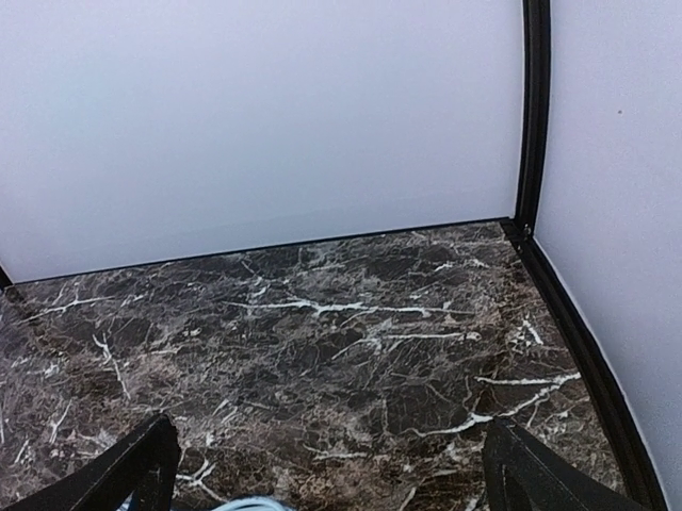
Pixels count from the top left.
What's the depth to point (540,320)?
375 millimetres
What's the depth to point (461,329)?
392 millimetres
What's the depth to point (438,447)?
289 millimetres
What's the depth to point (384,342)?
399 millimetres
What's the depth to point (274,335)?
432 millimetres
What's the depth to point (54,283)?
627 millimetres
